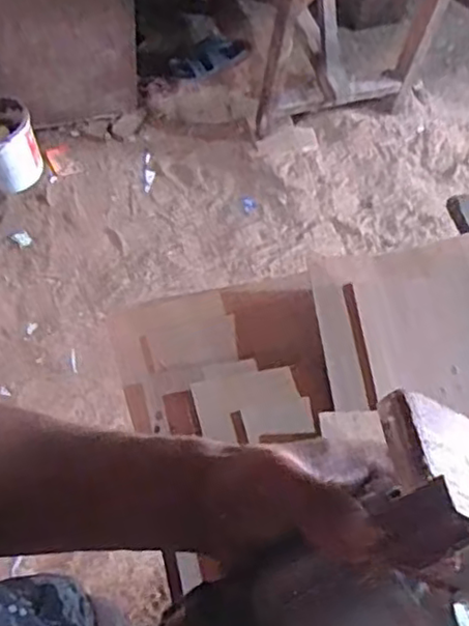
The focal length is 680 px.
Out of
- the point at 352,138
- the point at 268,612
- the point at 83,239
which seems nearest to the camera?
the point at 268,612

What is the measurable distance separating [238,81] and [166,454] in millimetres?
1830

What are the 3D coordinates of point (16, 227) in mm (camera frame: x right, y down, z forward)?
(-569, -222, 1719)

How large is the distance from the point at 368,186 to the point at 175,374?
1401 mm

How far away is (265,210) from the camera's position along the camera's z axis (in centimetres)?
188.9

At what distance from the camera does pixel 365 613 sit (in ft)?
0.84

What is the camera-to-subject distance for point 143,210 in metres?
1.83

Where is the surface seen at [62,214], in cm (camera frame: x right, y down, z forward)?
(-45.9, -26.2, 177.2)

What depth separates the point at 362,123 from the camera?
6.622 ft

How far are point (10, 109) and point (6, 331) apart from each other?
0.56 meters

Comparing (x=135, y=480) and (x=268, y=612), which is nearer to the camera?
(x=268, y=612)

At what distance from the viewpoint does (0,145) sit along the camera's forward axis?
1.63 meters

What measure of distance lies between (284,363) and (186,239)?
1.16 m

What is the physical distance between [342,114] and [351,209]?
0.965ft

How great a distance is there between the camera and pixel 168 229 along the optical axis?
71.59 inches

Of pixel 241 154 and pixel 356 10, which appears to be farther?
pixel 356 10

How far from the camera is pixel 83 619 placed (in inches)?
22.79

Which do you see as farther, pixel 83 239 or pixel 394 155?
pixel 394 155

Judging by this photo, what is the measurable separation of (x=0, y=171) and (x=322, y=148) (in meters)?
0.89

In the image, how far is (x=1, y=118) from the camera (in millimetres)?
1696

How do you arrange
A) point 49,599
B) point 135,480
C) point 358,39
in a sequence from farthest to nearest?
1. point 358,39
2. point 49,599
3. point 135,480

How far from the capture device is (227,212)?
1.87 metres

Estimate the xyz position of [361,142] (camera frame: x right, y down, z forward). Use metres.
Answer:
(0.358, -0.485, 1.997)
